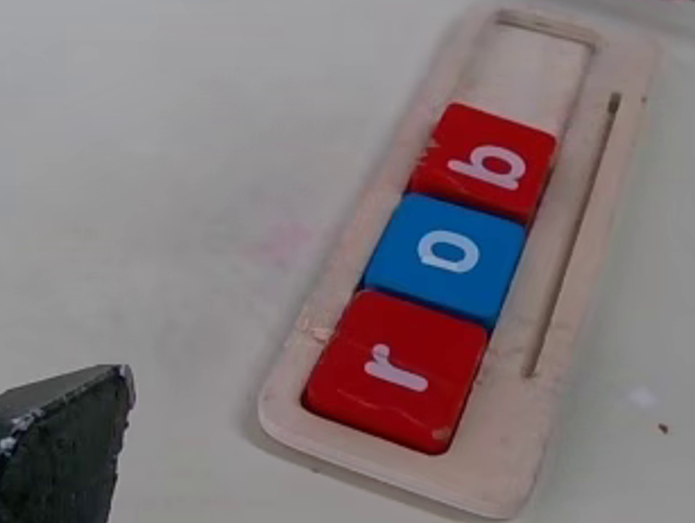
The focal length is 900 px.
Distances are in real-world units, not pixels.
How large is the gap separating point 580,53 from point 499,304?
0.105m

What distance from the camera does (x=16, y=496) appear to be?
0.070 metres

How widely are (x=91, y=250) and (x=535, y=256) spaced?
103 millimetres

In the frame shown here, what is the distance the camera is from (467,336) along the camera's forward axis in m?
0.192

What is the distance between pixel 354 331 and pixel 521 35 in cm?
12.6

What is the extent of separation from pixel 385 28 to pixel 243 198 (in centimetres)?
8.2

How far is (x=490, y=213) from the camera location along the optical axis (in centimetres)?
22.0

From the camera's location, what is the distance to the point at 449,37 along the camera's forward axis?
27.1 centimetres

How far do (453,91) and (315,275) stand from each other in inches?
3.04

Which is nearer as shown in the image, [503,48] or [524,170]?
[524,170]

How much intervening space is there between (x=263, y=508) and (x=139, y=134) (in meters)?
0.109

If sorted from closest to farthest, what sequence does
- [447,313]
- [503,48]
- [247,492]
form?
[247,492] → [447,313] → [503,48]

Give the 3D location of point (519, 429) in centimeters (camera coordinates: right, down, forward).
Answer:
(3.5, 3.5, 18.0)

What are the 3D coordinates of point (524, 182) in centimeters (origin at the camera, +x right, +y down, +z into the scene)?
(4.4, -1.9, 22.3)

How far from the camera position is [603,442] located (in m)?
0.183

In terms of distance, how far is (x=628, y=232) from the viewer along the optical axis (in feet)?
0.733

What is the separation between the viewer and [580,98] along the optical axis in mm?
253

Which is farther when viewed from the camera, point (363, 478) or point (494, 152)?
point (494, 152)

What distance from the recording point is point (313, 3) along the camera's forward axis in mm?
277

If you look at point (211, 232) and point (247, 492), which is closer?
point (247, 492)

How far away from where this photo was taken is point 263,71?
0.834 feet

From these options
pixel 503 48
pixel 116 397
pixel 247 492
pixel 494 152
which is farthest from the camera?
pixel 503 48

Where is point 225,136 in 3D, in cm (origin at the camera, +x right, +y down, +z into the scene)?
(-3.2, -3.2, 23.5)
